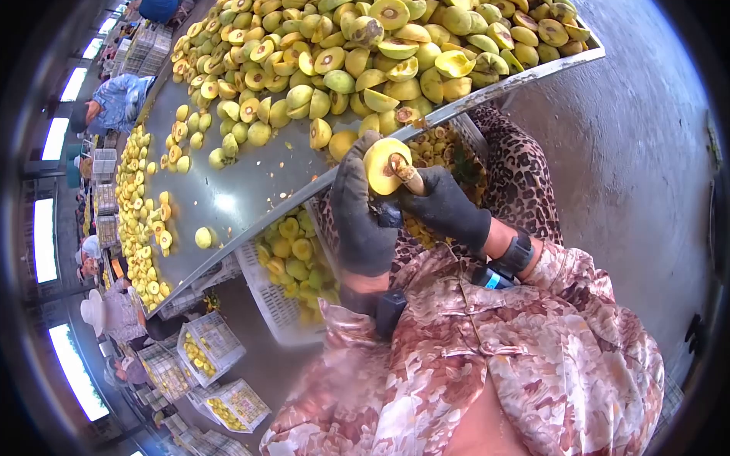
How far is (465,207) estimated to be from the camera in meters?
0.26

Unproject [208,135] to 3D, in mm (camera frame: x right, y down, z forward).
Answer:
(-488, -285, 571)

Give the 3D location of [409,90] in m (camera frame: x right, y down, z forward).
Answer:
(0.075, -0.234, 0.347)

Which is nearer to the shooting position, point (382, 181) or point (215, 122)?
point (382, 181)

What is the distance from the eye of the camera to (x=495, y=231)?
251mm

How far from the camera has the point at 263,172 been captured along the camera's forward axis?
51.4 centimetres

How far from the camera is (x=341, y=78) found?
35.4cm

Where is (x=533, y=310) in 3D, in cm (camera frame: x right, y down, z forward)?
(15.7, 7.8, 17.0)

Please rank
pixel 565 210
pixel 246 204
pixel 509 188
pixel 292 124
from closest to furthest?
pixel 509 188 < pixel 292 124 < pixel 246 204 < pixel 565 210

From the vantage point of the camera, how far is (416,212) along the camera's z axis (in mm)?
279

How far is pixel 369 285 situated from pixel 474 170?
492 mm

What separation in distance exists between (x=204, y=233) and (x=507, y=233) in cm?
72.6

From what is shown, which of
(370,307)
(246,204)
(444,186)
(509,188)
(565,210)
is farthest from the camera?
(565,210)

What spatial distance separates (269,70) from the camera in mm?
403

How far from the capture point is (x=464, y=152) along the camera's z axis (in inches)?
23.67

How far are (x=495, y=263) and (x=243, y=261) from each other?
0.73 meters

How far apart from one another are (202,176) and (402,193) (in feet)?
2.04

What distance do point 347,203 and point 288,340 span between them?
0.69m

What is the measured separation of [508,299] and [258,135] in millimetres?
559

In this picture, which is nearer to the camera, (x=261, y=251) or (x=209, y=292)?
(x=261, y=251)

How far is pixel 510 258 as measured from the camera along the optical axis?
24.5 cm

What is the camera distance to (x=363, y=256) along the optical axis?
0.917 feet

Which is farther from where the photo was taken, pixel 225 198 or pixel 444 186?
pixel 225 198
